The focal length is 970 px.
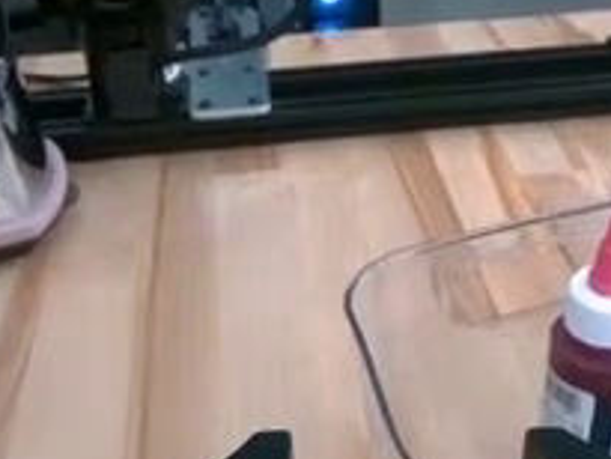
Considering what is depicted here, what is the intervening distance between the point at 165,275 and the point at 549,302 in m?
0.193

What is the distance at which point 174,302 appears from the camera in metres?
0.481

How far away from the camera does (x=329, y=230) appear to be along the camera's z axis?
0.528 meters

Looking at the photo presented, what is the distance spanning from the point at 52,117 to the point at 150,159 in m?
0.075

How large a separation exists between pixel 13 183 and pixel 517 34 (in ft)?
1.347

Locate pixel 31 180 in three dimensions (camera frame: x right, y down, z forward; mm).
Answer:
(-146, -25, 527)

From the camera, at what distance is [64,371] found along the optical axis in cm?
44.0

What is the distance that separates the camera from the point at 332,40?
0.761 m

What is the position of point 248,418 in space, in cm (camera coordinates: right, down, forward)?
(-2.4, 8.0, 40.5)

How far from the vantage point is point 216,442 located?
394 millimetres

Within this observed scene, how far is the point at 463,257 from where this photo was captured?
50.1 centimetres

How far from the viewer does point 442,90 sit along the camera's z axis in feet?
2.132

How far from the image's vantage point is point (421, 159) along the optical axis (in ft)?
1.946

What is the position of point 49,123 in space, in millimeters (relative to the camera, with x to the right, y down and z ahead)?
(-161, -65, 625)

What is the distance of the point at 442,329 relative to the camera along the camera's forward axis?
1.478ft

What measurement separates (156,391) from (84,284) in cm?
9.8

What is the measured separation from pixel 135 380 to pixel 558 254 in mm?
223
